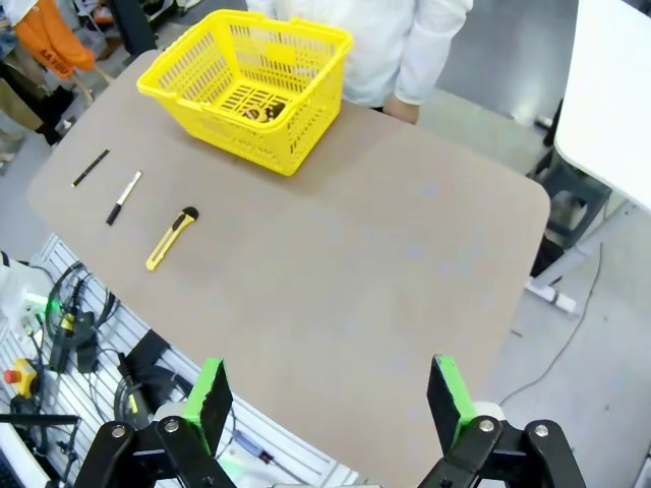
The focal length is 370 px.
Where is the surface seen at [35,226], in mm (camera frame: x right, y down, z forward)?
(-1933, -173, 1913)

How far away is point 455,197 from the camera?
0.63 metres

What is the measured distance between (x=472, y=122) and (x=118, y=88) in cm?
168.0

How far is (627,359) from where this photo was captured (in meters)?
1.25

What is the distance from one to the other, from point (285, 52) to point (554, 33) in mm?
2601

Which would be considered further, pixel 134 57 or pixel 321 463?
pixel 134 57

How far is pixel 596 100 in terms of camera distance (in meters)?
0.70

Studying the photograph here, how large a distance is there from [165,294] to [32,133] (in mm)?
3025

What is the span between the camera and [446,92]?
6.194ft

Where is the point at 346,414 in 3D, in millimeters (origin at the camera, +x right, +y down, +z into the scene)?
(30, 242, 515)

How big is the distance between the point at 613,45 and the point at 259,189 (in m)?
1.19

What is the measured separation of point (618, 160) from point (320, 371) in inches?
30.75

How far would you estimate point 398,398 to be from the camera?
0.52 meters

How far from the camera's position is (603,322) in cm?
133.8

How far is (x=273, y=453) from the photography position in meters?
0.62

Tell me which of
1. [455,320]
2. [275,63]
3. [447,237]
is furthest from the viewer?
[275,63]

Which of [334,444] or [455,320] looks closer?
[334,444]

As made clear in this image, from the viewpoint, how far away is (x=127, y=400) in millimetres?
687

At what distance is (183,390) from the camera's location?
684mm

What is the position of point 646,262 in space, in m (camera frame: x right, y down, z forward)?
(1.663, 0.055, 1.396)

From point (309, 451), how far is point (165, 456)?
2.033 feet

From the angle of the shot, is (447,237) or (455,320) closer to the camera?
(455,320)

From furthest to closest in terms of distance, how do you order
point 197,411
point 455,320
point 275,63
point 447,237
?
point 275,63
point 447,237
point 455,320
point 197,411
